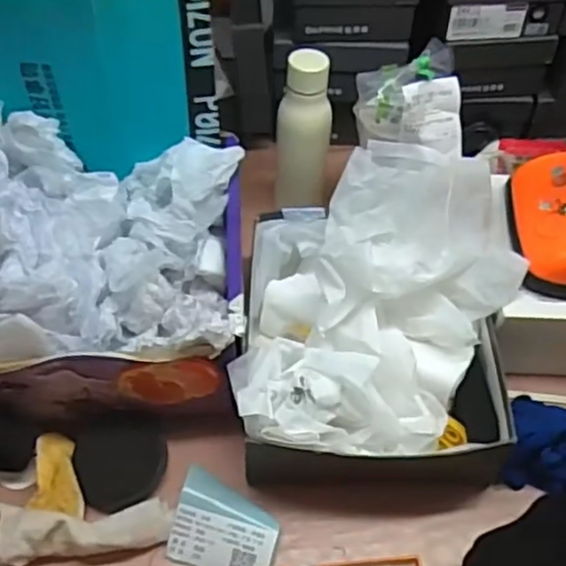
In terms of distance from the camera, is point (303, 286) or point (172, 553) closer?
point (172, 553)

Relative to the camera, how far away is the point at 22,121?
724 millimetres

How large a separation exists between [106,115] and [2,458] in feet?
1.235

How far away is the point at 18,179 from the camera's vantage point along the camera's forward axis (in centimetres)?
74.6

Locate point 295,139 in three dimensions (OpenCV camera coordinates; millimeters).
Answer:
(16, -175, 840)

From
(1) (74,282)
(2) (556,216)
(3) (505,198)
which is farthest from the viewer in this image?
(3) (505,198)

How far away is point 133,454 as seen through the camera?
72.4 cm

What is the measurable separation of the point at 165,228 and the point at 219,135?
0.476 feet

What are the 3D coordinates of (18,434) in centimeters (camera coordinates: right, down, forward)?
(-26.5, 15.1, 69.6)

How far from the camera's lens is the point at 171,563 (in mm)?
653

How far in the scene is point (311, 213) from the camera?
833 mm

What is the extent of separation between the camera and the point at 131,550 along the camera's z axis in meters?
0.654

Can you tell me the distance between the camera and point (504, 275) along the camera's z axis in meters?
0.711

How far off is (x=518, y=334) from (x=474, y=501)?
27.4 cm

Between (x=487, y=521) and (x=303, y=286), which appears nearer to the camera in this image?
(x=487, y=521)

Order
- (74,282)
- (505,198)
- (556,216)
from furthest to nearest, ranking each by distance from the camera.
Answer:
1. (505,198)
2. (556,216)
3. (74,282)

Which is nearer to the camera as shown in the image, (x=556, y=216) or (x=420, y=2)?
(x=556, y=216)

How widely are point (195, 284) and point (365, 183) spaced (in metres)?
0.229

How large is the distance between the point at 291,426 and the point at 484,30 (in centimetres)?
59.1

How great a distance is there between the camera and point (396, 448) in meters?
0.663

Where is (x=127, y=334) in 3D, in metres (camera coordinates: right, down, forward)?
(-0.159, 0.052, 0.707)

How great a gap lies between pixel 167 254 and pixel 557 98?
2.030ft

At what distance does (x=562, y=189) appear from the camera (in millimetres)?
739
